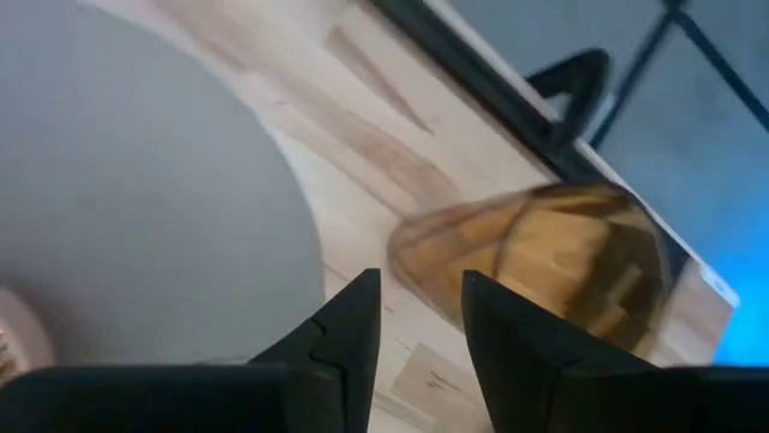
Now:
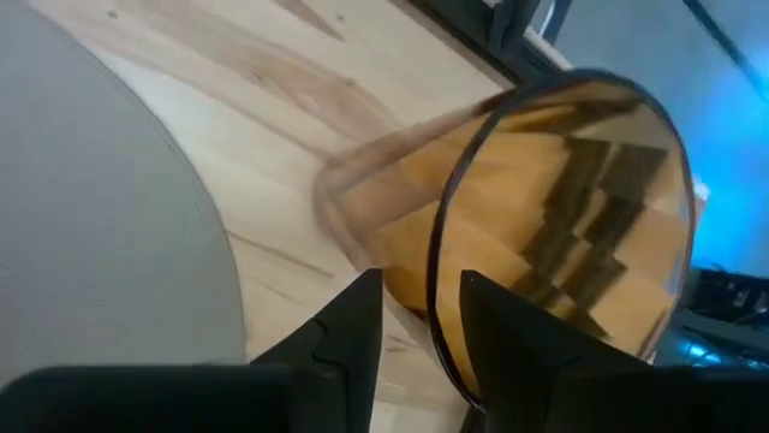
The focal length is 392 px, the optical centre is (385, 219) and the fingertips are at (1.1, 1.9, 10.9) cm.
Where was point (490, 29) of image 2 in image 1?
[548, 139]
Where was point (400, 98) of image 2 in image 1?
[468, 181]
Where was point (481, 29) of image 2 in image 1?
[539, 138]
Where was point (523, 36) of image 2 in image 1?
[572, 146]
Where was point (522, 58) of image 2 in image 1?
[570, 162]
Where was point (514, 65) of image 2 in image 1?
[563, 167]
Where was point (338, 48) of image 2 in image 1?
[428, 140]
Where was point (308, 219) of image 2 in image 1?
[383, 262]
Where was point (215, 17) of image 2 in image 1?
[346, 110]
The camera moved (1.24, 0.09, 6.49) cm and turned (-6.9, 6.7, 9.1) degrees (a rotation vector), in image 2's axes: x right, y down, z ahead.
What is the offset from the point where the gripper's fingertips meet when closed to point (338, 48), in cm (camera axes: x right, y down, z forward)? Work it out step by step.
In image 1: (428, 140)
Lens distortion: small
Without the rotation = (428, 140) rotated by (6.9, -6.7, -9.1) degrees = (366, 88)
Parallax in y = 88 - 48 = 40 px
Pixels from centre = 88 - 219 = -131 px
Depth = (focal length * move down - pixels from centre * move ahead) / parallax = (392 * 0.09 - (-131) * 6.49) / 40 = (35.28 - (-850.19)) / 40 = 885.47 / 40 = 22.1 cm
Right of the camera = (x - centre x) * depth / focal length = (338 - 385) * 22.1 / 392 = -2.6 cm
Down from the camera = (y - centre y) * depth / focal length = (48 - 219) * 22.1 / 392 = -9.6 cm
Offset = (right, down, depth) - fingertips = (-2.6, -9.6, 22.1) - (1.1, 1.9, 10.9) = (-3.7, -11.5, 11.2) cm
Is that point where the fingertips would close? no
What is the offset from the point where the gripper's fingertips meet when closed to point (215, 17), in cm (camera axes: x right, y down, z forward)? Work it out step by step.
In image 1: (346, 110)
Lens distortion: small
Without the rotation = (346, 110) rotated by (6.9, -6.7, -9.1) degrees = (275, 66)
Parallax in x = 275 - 215 = 60 px
Pixels from centre = 275 - 385 = -110 px
Depth = (focal length * move right - pixels from centre * move ahead) / parallax = (392 * 1.24 - (-110) * 6.49) / 60 = (486.08 - (-713.9)) / 60 = 1199.98 / 60 = 20.0 cm
Right of the camera ≈ -8.8 cm
Down from the camera ≈ -10.4 cm
Offset = (right, down, depth) - fingertips = (-8.8, -10.4, 20.0) - (1.1, 1.9, 10.9) = (-9.9, -12.3, 9.1) cm
Is that point where the fingertips would close? no
